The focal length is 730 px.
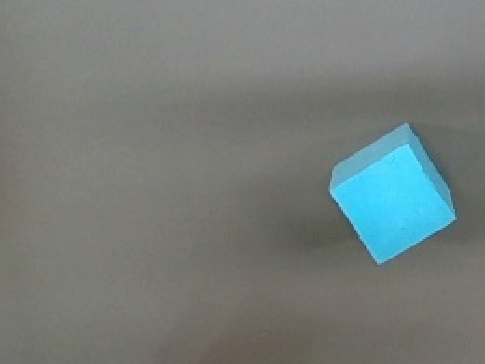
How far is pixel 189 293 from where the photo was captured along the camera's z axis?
55.9cm

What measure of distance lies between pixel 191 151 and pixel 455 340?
0.24 metres

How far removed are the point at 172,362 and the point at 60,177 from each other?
0.540ft

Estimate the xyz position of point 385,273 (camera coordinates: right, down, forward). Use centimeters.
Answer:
(10.5, 6.8, 52.6)

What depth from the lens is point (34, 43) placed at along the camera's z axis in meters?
0.52

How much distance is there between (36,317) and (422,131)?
1.067ft

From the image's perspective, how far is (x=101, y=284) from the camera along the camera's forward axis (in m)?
0.57

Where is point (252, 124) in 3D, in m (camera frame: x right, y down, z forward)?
(0.008, -0.040, 0.509)

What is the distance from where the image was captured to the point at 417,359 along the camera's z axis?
0.54 m

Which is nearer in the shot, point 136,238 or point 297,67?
point 297,67

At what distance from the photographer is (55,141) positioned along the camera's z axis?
538mm

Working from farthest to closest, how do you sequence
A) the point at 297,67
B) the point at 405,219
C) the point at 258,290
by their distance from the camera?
the point at 258,290 → the point at 297,67 → the point at 405,219

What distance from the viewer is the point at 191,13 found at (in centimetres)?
49.4

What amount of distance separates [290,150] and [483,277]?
0.561ft

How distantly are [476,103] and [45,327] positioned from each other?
0.36 m

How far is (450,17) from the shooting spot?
0.46 metres

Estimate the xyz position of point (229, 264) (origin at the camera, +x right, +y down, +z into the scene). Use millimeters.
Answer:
(-7, 61, 545)

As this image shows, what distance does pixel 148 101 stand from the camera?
1.698 feet

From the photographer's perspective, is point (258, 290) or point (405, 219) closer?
point (405, 219)

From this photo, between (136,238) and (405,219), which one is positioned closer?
(405,219)

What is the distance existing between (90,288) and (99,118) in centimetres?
13.2

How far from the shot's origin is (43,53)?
52.0cm

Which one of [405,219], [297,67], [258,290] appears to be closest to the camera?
[405,219]
